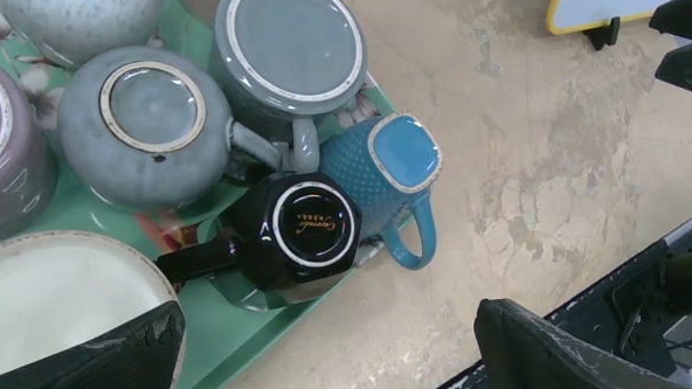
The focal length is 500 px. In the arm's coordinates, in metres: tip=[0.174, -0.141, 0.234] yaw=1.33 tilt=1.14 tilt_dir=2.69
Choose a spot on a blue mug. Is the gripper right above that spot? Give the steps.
Blue mug: at (383, 169)
Where the gripper would land: (217, 336)
Gap right in the image: about 0.074 m
Gap up in the image: about 0.097 m
Image right, in the arm's axes = (cos(yaw), sin(yaw)) = (cos(1.33), sin(1.33)) = (0.238, 0.971)
Image up, in the arm's axes = (-sin(yaw), cos(yaw)) = (-0.971, 0.238)
Move = gap right * image right + gap up * image up = 0.074 * (0.238, 0.971) + 0.097 * (-0.971, 0.238) = (-0.077, 0.095) m
Target = tip + move = (0.174, -0.141) + (-0.077, 0.095) = (0.097, -0.046) m
Distance to move = sqrt((-0.077)^2 + 0.095^2) = 0.122 m
Lined up (within 0.02 m)? 0.122 >= 0.02, so no
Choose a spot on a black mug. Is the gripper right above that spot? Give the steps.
Black mug: at (308, 226)
Where the gripper would land: (217, 336)
Gap right in the image: about 0.026 m
Gap up in the image: about 0.055 m
Image right, in the arm's axes = (cos(yaw), sin(yaw)) = (cos(1.33), sin(1.33)) = (0.238, 0.971)
Image up, in the arm's axes = (-sin(yaw), cos(yaw)) = (-0.971, 0.238)
Move = gap right * image right + gap up * image up = 0.026 * (0.238, 0.971) + 0.055 * (-0.971, 0.238) = (-0.047, 0.038) m
Target = tip + move = (0.174, -0.141) + (-0.047, 0.038) = (0.127, -0.103) m
Distance to move = sqrt((-0.047)^2 + 0.038^2) = 0.060 m
Lined up (within 0.02 m)? 0.060 >= 0.02, so no
